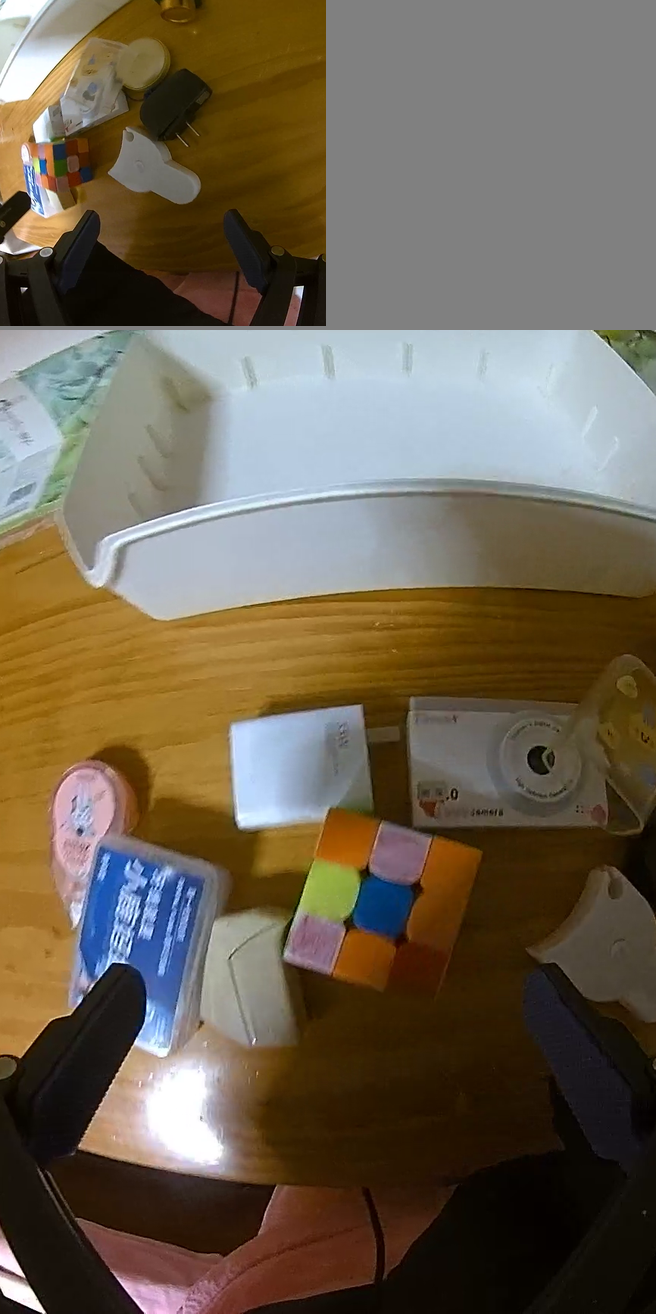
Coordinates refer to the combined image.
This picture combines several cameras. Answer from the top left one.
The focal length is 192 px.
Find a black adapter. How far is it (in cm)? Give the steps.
Position in the image: (174, 103)
Endpoints: (152, 136), (205, 83)
Apparent size = sqrt((205 - 152)**2 + (136 - 83)**2) = 75 px
True size ~ 6.0 cm
Distance = focal length * true size / apparent size = 192 * 6.0 / 75 = 15.4 cm
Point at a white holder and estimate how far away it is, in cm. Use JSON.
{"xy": [156, 175], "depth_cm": 17.8}
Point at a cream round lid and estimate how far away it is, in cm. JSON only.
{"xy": [145, 63], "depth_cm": 15.7}
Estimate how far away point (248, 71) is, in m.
0.14
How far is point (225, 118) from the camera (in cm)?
15.2
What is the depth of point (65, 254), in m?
0.07
